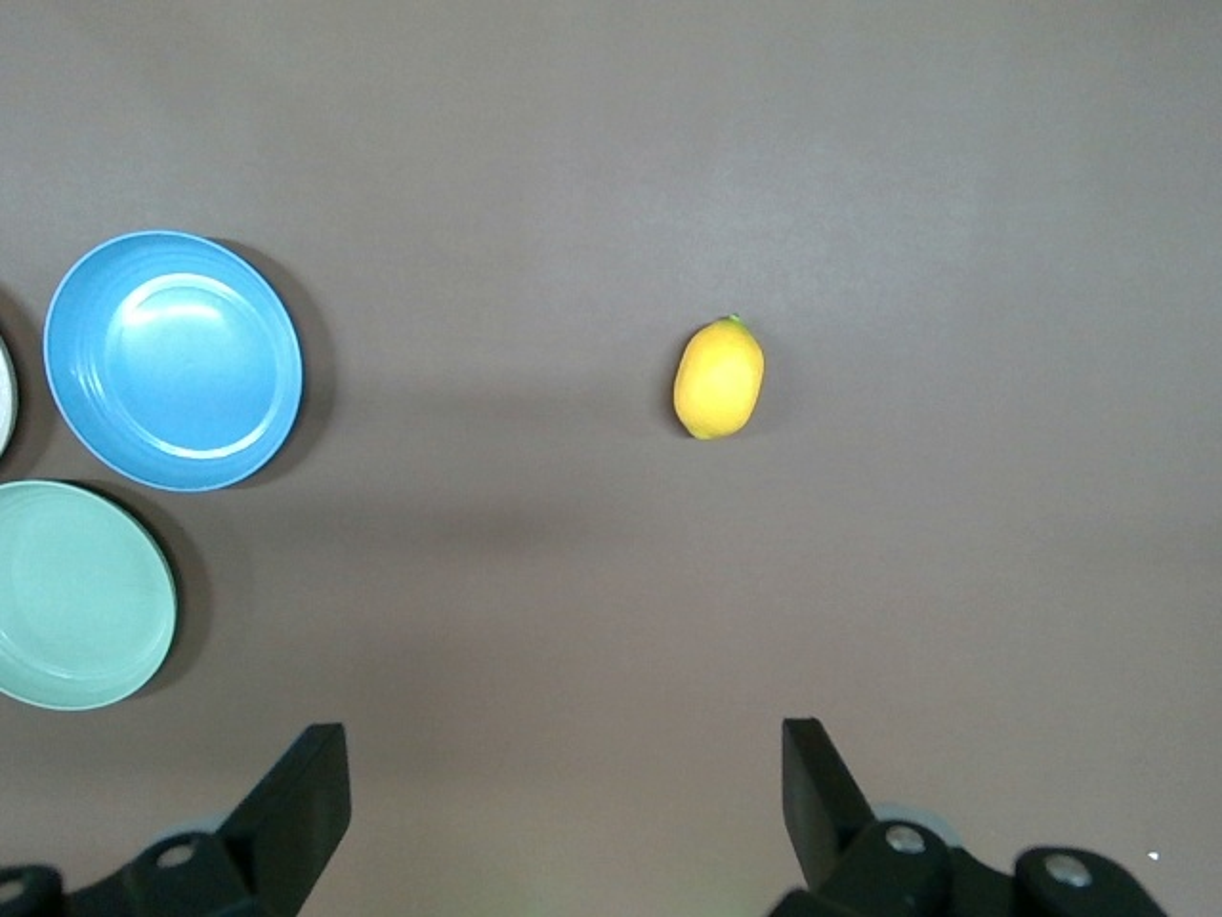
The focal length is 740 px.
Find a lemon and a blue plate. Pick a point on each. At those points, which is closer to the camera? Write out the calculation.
Lemon: at (718, 377), depth ≈ 51.4 cm
Blue plate: at (172, 352), depth ≈ 56.6 cm
Compare the depths: 51.4 < 56.6
Closer to the camera: lemon
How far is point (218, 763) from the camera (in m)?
0.64
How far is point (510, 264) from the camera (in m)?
0.56
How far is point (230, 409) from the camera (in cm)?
57.4
